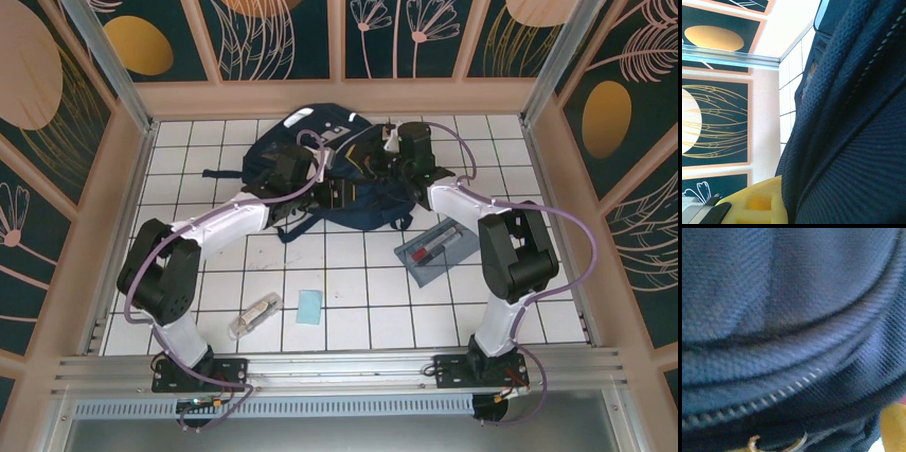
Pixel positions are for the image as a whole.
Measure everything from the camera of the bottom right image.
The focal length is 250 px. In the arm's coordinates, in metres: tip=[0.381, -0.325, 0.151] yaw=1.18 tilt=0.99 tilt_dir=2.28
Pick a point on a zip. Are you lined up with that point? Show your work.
Zip: pixel (710, 413)
Going straight down, the gripper lands at: (722, 418)
Offset right in the picture ~ -0.045 m
Offset up in the picture ~ -0.001 m
Picture right, in the arm's axes = (cos(yaw), sin(yaw)) = (cos(1.18), sin(1.18)) = (0.381, 0.925)
Picture up, in the arm's axes = (-sin(yaw), cos(yaw)) = (-0.925, 0.381)
Move = offset right * picture right + offset up * picture up = -0.045 * (0.381, 0.925) + (-0.001) * (-0.925, 0.381) = (-0.016, -0.042) m
New position = tip + move = (0.381, -0.325) + (-0.016, -0.042) = (0.365, -0.367) m
Distance to move = sqrt((-0.016)**2 + (-0.042)**2) = 0.045 m
Lined up (within 0.02 m)? 0.045 >= 0.02, so no
